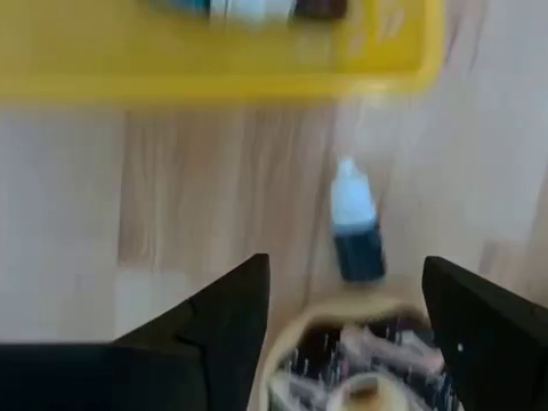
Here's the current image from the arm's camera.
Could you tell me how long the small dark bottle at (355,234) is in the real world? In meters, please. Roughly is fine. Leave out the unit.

0.05

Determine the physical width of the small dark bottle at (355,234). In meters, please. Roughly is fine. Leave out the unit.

0.02

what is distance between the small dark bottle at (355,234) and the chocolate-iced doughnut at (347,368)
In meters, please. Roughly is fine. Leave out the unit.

0.05

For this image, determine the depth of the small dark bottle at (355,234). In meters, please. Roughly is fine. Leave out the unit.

0.15

